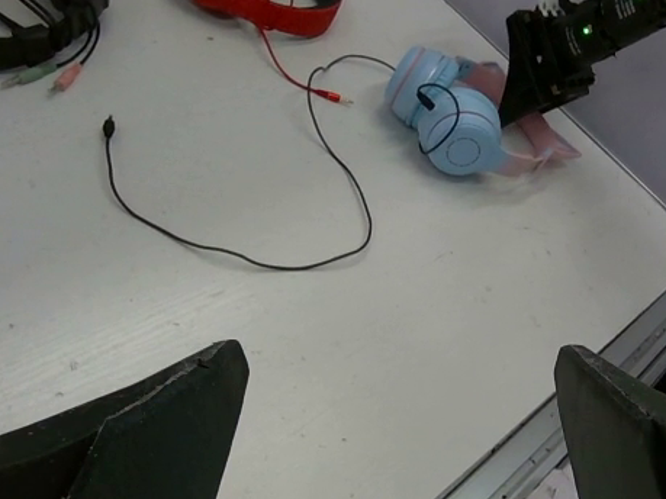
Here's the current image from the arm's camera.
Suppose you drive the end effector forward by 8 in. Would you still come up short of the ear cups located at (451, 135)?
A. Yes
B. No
A
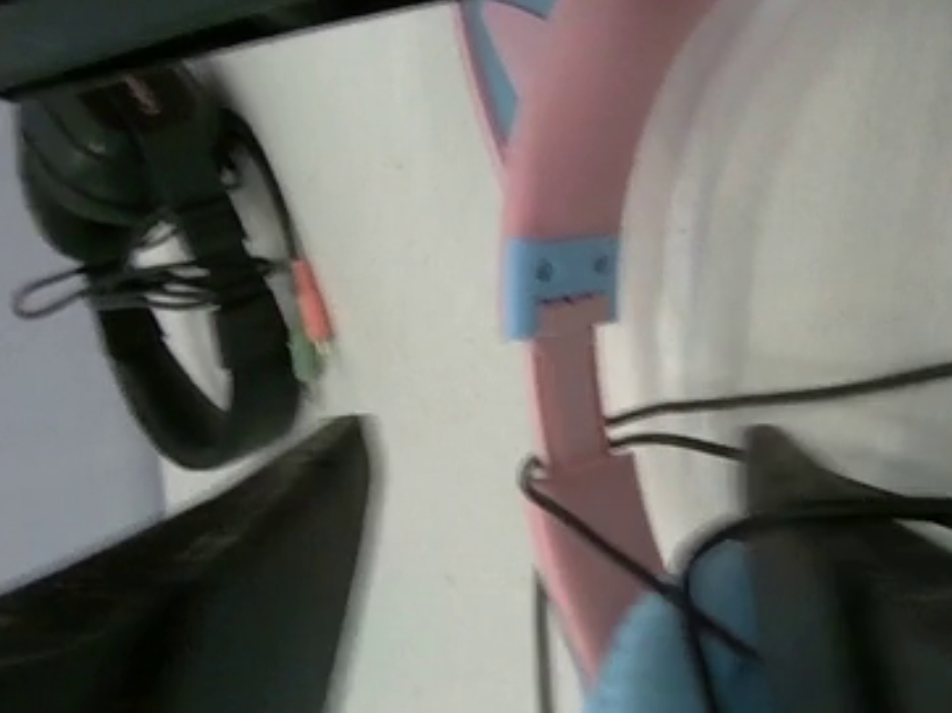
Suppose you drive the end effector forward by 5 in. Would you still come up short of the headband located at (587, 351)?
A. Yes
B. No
B
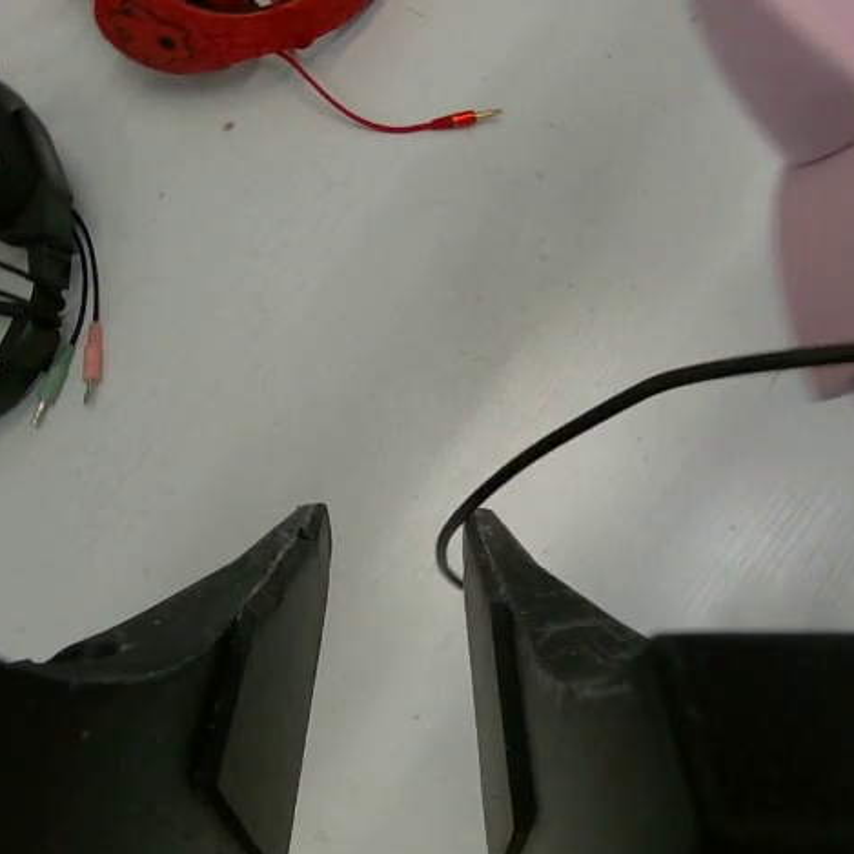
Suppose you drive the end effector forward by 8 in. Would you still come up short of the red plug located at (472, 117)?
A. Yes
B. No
A
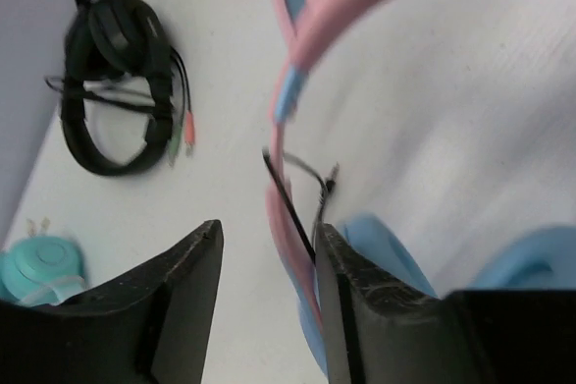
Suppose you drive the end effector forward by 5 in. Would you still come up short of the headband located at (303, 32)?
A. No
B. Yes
A
